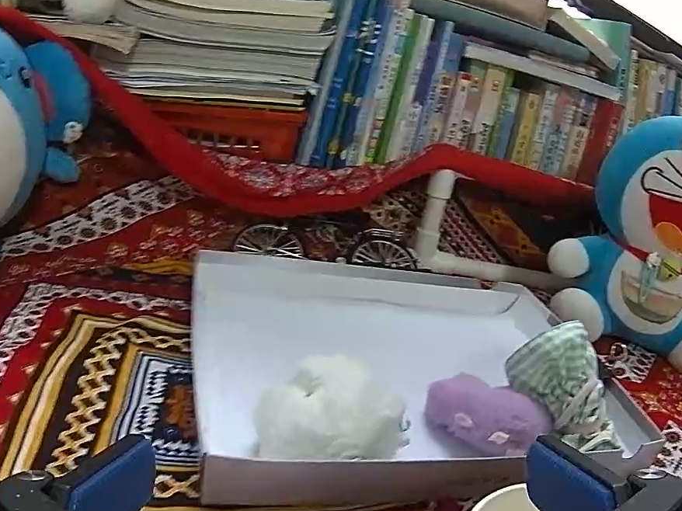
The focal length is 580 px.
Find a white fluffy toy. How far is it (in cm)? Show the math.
Location: (329, 408)
Edges: (255, 407), (405, 407)
Apparent size = 405 - 255 = 150 px
True size: about 7.7 cm
Distance = focal length * true size / apparent size = 580 * 7.7 / 150 = 29.8 cm
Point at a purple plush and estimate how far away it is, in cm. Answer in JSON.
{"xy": [481, 414], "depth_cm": 32.8}
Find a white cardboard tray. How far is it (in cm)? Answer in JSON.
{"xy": [426, 307], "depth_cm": 50.5}
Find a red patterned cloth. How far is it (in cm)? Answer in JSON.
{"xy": [77, 354], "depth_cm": 33.3}
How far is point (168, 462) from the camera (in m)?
0.28
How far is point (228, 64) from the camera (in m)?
0.47
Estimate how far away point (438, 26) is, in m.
0.54
